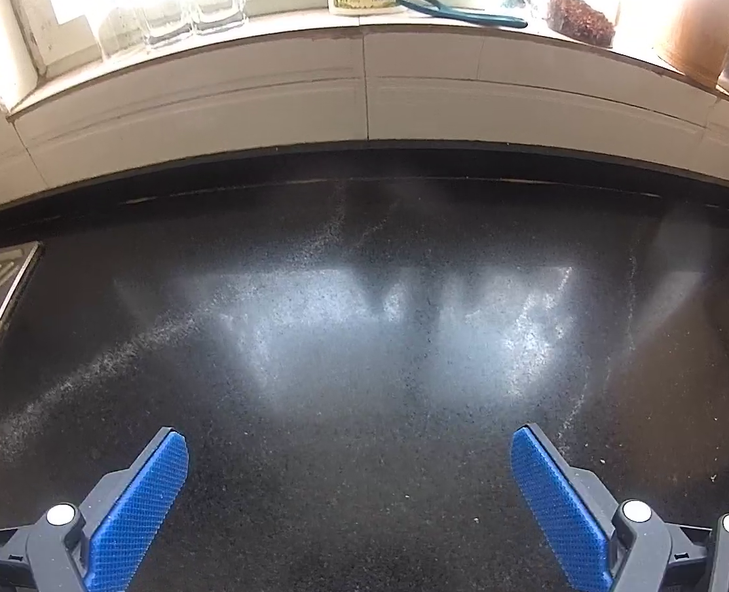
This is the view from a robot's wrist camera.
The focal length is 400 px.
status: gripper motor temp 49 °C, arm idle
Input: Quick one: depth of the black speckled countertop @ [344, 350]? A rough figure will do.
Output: approximately 0.29 metres
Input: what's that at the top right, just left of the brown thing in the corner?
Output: It's a clear container with dark reddish bits in it.
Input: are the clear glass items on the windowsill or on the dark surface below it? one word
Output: Windowsill
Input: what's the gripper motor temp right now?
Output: The gripper motor is at 49 °C.
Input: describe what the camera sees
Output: A mostly empty black speckled countertop with window light reflecting off it, a tiled sill with a few items behind, and two blue gripper pads in front.
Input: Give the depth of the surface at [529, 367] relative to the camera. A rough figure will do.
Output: approximately 0.28 metres
